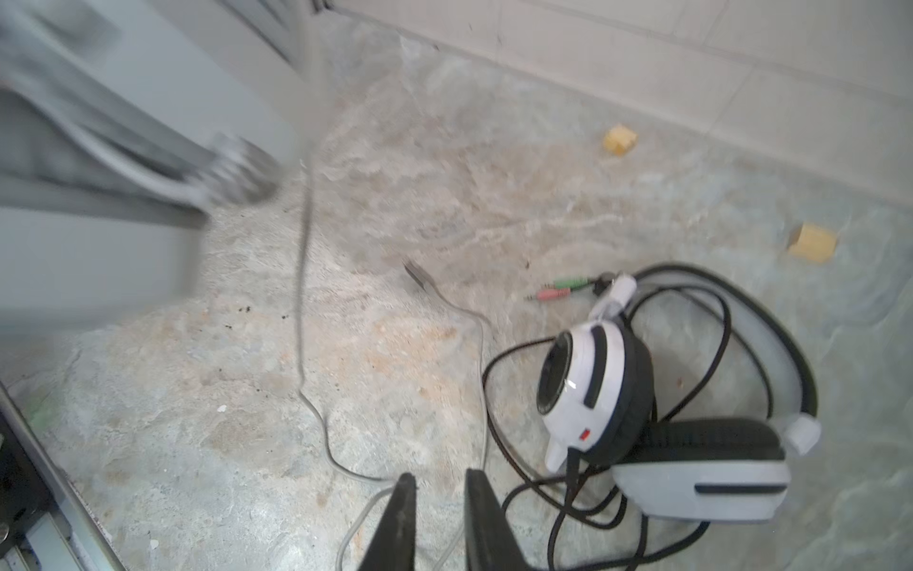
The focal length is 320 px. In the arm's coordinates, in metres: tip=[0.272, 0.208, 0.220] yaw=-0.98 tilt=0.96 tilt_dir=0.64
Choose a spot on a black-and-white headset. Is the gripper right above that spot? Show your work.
Black-and-white headset: at (588, 390)
Going straight down, the gripper lands at: (456, 491)
Gap right in the picture ≈ 0.094 m
Gap up in the picture ≈ 0.055 m
Picture right, in the arm's axes = (cos(yaw), sin(yaw)) = (cos(-0.98), sin(-0.98)) = (0.557, -0.830)
Picture up, in the arm's axes = (-sin(yaw), cos(yaw)) = (0.830, 0.557)
Move = gap right × picture right + gap up × picture up = 0.094 × (0.557, -0.830) + 0.055 × (0.830, 0.557) = (0.098, -0.047) m
Goal = tip + move = (0.272, 0.208) + (0.098, -0.047) = (0.370, 0.161) m
Length of the move = √(0.098² + (-0.047)²) = 0.109 m
Lined up (within 0.02 m)? 0.109 ≥ 0.02, so no
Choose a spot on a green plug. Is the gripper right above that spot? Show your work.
Green plug: at (567, 283)
Going straight down, the gripper lands at: (456, 491)
Gap right in the picture ≈ 0.125 m
Gap up in the picture ≈ 0.181 m
Picture right, in the arm's axes = (cos(yaw), sin(yaw)) = (cos(-0.98), sin(-0.98)) = (0.557, -0.830)
Picture up, in the arm's axes = (-sin(yaw), cos(yaw)) = (0.830, 0.557)
Move = gap right × picture right + gap up × picture up = 0.125 × (0.557, -0.830) + 0.181 × (0.830, 0.557) = (0.220, -0.003) m
Goal = tip + move = (0.272, 0.208) + (0.220, -0.003) = (0.492, 0.205) m
Length of the move = √(0.220² + (-0.003)²) = 0.220 m
Lined up (within 0.02 m)? 0.220 ≥ 0.02, so no
